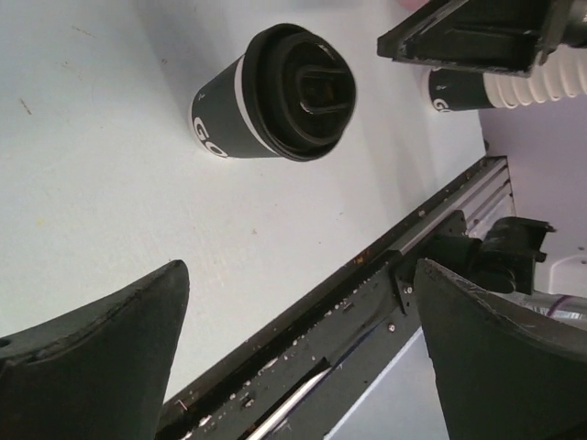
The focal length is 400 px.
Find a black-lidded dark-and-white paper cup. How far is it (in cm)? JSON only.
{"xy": [271, 110], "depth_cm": 23.8}
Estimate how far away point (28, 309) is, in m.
0.252
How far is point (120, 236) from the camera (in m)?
0.290
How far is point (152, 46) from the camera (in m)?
0.304
